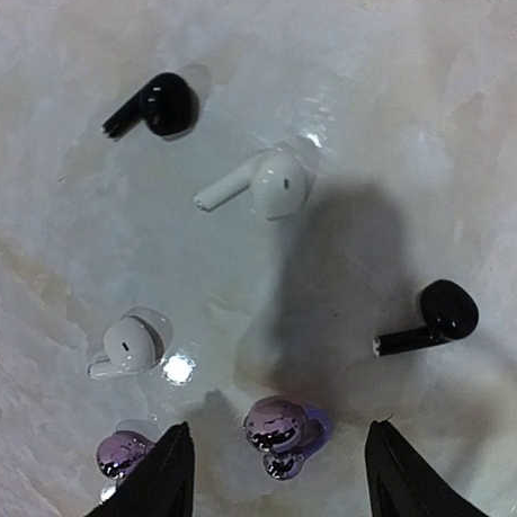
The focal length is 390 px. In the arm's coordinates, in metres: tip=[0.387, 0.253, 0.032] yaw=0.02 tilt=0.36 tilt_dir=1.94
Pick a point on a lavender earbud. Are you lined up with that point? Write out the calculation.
Lavender earbud: pixel (287, 431)
Spot straight below the gripper: (284, 424)
Gap right in the image ≈ 0.001 m
Gap up in the image ≈ -0.002 m
Image right, in the arm's axes = (cos(yaw), sin(yaw)) = (cos(0.02), sin(0.02)) = (1.000, 0.020)
Image up, in the arm's axes = (-sin(yaw), cos(yaw)) = (-0.020, 1.000)
Move = gap right * image right + gap up * image up = 0.001 * (1.000, 0.020) + (-0.002) * (-0.020, 1.000) = (0.001, -0.002) m
New position = tip + move = (0.387, 0.253) + (0.001, -0.002) = (0.388, 0.251) m
Length of the move = sqrt(0.001^2 + (-0.002)^2) = 0.002 m
Lined up (within 0.02 m)? 0.002 < 0.02, so yes
